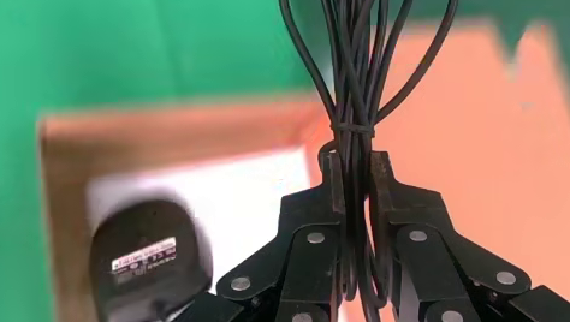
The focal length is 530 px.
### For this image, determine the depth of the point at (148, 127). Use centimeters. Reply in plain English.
The camera is separated from the point at (148, 127) by 31.6 cm.

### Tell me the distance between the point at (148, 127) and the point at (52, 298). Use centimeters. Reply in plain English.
The Euclidean distance from the point at (148, 127) to the point at (52, 298) measures 10.7 cm.

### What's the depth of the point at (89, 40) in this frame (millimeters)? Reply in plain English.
The point at (89, 40) sits 340 mm from the camera.

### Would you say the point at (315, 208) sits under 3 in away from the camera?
no

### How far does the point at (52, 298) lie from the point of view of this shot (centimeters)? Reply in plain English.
The range from the camera to the point at (52, 298) is 29.0 cm.

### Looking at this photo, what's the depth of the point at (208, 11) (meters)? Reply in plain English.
The point at (208, 11) is at a depth of 0.383 m.

